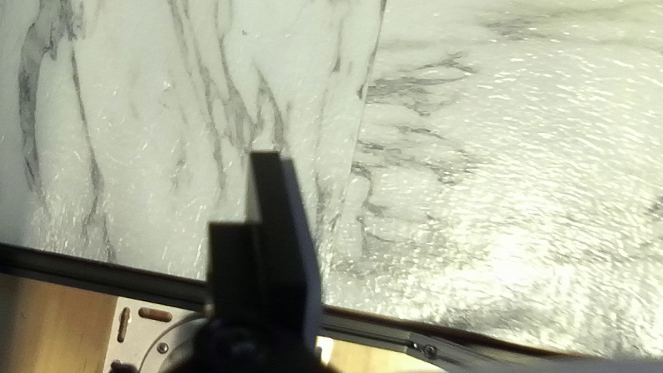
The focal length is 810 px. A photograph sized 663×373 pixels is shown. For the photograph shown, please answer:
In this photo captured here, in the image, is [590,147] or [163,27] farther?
[590,147]

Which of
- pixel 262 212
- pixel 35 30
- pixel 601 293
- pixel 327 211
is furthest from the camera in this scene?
pixel 601 293

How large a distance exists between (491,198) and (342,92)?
15.5 centimetres

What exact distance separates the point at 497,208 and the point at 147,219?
294mm

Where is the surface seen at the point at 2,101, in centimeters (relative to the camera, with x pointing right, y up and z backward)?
(-26.7, 7.0, -63.3)

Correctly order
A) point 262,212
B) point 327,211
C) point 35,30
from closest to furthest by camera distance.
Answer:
1. point 262,212
2. point 35,30
3. point 327,211

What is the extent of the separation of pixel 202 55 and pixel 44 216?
187mm

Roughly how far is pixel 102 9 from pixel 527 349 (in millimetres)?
457

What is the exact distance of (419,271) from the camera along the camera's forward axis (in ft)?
2.35

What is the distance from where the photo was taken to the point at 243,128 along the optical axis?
0.68 metres

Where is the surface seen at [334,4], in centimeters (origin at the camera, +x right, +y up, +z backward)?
(0.1, 15.0, -68.3)

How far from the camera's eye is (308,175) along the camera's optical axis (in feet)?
2.26

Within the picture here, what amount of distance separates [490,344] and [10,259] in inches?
16.17

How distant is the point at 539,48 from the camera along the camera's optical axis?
0.72 m

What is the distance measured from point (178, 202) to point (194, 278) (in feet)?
0.22

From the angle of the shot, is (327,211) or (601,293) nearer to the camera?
(327,211)

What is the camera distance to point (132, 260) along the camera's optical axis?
665 millimetres

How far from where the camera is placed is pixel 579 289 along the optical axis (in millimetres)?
743

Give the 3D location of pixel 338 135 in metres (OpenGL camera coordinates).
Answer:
(0.004, 0.042, -0.692)

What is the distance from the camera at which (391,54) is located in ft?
2.28

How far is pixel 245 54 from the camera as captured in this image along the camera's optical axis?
67.1 centimetres

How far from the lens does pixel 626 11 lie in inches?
28.78

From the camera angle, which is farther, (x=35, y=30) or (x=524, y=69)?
(x=524, y=69)
